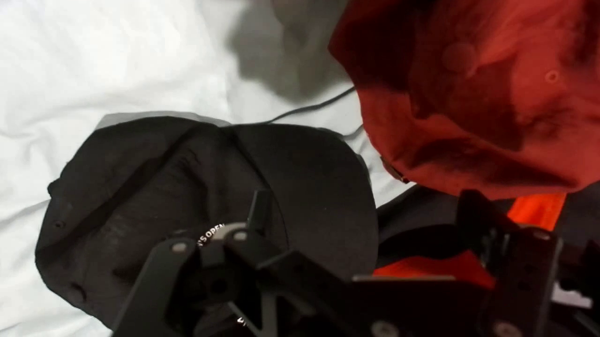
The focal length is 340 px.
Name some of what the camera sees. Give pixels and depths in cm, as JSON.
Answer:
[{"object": "dark red cap", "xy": [468, 107], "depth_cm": 18.5}]

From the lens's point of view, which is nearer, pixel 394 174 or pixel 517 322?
pixel 517 322

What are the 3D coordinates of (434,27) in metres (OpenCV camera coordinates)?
(0.066, -0.071, 0.171)

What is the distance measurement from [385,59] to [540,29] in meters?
0.081

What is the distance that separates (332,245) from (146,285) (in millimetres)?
197

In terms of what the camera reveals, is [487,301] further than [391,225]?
No

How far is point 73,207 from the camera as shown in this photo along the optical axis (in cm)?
27.4

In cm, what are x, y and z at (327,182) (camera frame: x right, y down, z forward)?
(2.0, 1.0, 27.2)

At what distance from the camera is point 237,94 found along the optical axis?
0.274 meters

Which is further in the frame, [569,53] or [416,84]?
[416,84]

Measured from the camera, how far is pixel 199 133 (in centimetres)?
26.9

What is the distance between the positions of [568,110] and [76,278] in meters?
0.308

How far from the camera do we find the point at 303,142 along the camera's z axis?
276mm

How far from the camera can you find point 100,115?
287 mm

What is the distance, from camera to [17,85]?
0.274m

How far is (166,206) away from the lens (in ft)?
0.824

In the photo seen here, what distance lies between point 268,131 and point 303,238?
0.090 metres

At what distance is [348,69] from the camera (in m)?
0.227
